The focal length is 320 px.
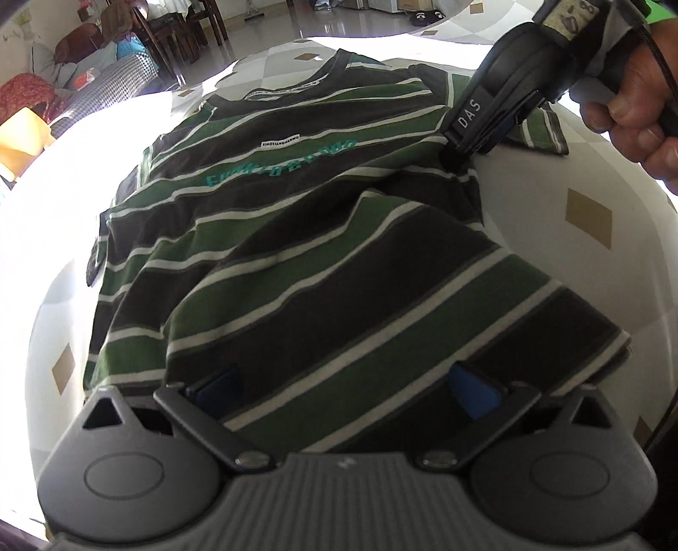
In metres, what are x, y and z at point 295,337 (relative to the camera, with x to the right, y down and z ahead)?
(-0.028, 0.025, 0.170)

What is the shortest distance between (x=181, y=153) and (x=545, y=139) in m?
0.376

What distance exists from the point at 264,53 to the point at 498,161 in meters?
0.683

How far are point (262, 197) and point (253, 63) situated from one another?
1.826ft

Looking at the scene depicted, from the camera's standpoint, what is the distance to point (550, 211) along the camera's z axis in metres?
0.190

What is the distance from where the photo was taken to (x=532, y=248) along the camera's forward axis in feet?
0.583

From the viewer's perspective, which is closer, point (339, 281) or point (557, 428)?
point (557, 428)

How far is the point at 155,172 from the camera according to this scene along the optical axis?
0.954 ft

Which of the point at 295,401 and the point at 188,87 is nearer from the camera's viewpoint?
the point at 295,401

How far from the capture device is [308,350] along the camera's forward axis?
0.165 m

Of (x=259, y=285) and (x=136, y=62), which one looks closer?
(x=259, y=285)

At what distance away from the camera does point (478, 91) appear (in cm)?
14.5

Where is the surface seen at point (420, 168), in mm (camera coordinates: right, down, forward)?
(55, -90, 216)

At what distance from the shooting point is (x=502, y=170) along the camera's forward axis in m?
0.217

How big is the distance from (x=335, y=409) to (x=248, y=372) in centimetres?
5.2

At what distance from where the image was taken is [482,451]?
63mm

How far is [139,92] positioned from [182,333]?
194.1 centimetres

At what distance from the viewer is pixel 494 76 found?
0.426ft

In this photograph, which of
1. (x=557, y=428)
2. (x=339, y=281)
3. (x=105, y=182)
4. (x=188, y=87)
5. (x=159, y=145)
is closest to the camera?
(x=557, y=428)

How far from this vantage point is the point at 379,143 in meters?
0.255

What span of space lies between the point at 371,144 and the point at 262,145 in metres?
0.106

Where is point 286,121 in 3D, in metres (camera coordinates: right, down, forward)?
(-0.061, -0.175, 0.288)

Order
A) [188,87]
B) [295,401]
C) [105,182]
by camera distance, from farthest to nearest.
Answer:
[188,87] → [105,182] → [295,401]
